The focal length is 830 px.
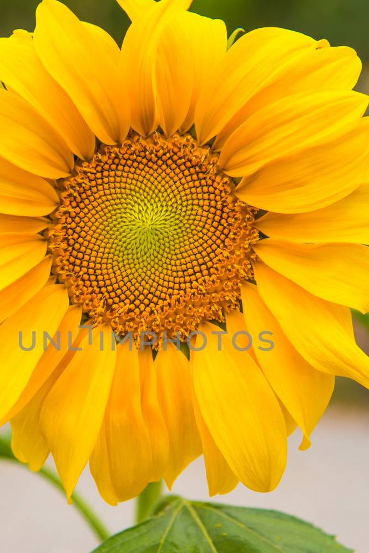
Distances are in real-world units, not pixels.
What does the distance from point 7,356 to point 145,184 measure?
112mm

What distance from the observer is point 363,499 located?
1681mm

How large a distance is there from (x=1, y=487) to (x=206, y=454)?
4.81 ft

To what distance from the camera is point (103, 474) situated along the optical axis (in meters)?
0.36

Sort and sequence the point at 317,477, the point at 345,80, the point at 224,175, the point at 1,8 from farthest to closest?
the point at 1,8 → the point at 317,477 → the point at 224,175 → the point at 345,80

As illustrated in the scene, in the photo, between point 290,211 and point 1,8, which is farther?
point 1,8

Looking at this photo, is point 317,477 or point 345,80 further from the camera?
point 317,477

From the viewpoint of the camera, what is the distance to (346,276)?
1.17 ft

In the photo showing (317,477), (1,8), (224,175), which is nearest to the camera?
(224,175)

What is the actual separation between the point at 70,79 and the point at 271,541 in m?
0.25

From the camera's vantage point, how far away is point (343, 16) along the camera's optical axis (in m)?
4.15

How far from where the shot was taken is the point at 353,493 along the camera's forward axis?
1.71 meters

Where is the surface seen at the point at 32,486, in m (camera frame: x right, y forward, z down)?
(-0.33, 1.74, 0.45)

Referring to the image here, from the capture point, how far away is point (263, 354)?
1.21ft

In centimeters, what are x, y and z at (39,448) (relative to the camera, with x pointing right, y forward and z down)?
(-7, 37, 8)

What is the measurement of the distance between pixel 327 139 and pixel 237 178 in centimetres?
7

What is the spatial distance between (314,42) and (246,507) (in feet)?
0.82

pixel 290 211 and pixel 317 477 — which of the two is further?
pixel 317 477

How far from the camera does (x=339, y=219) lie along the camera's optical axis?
0.36m

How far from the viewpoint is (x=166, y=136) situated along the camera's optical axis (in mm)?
406

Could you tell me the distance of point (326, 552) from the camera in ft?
1.38

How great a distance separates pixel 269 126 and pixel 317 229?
0.05 meters

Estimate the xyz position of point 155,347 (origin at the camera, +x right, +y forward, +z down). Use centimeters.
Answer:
(-1, 40, 3)
